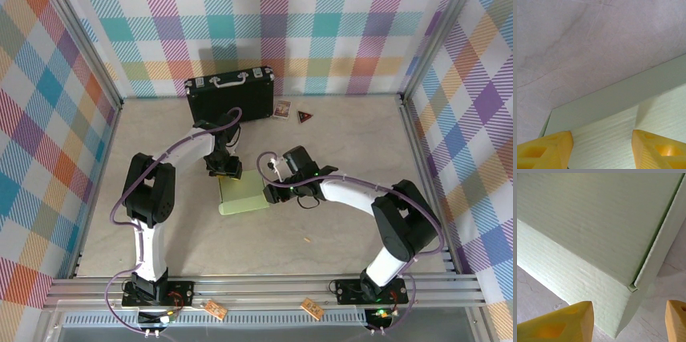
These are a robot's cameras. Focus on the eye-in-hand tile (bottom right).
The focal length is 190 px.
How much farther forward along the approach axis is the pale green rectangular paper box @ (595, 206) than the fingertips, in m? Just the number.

0.056

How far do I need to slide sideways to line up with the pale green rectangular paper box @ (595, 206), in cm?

2.3 to the left

